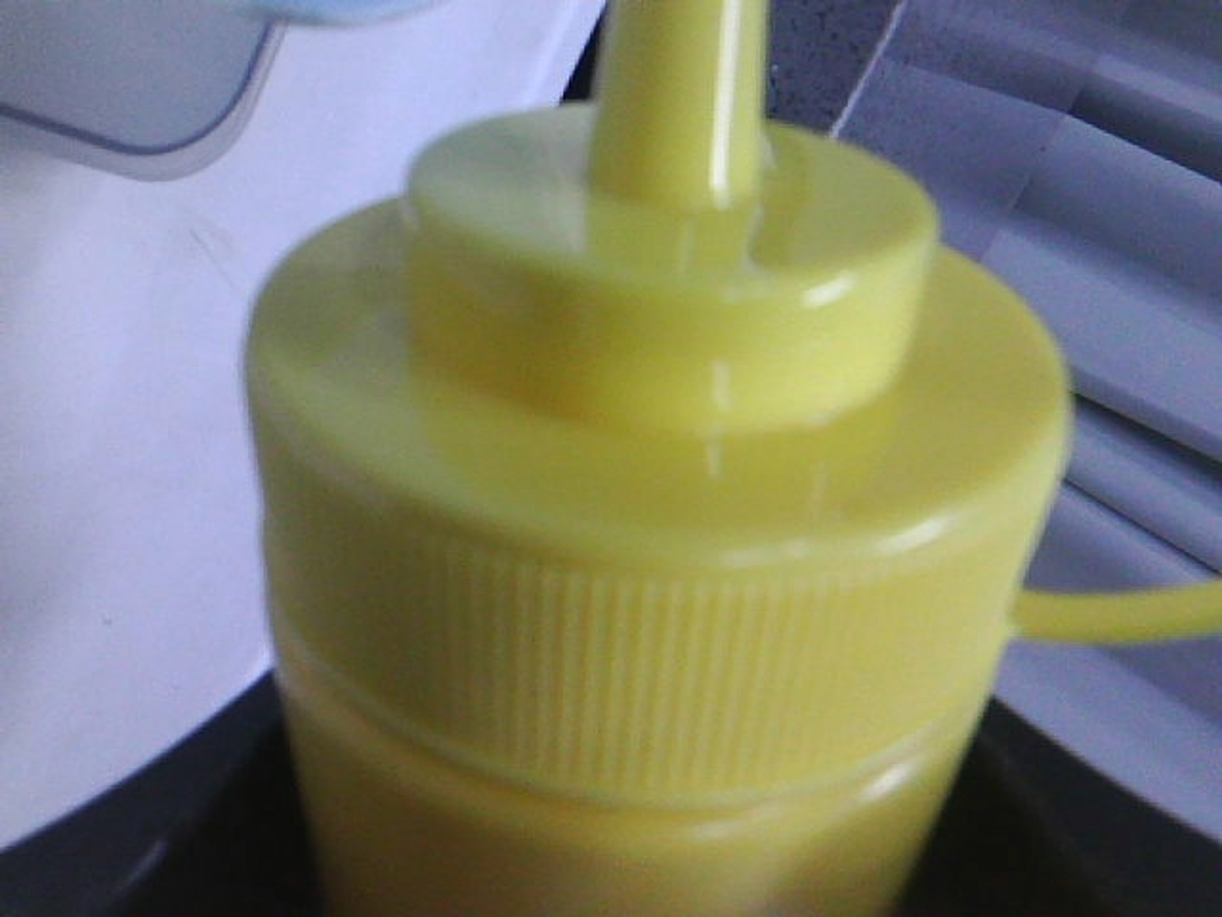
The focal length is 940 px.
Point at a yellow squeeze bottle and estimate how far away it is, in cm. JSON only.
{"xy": [659, 459], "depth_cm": 5.6}
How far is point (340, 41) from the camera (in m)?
0.239
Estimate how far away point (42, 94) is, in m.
0.149
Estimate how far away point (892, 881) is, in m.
0.064
